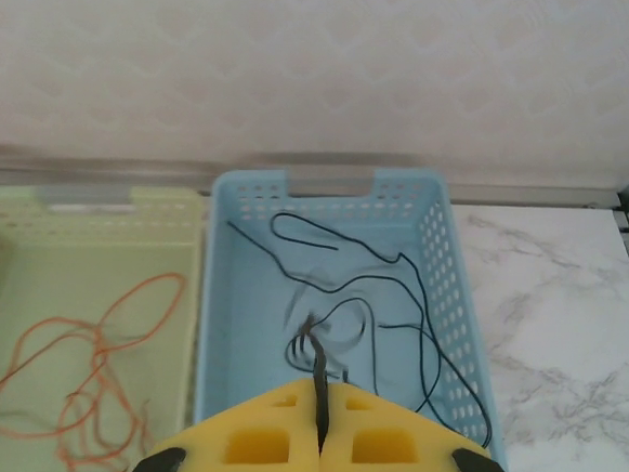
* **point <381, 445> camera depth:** 7 cm
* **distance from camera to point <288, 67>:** 36 cm
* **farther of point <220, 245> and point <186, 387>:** Point <220, 245>
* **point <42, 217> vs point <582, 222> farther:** Point <582, 222>
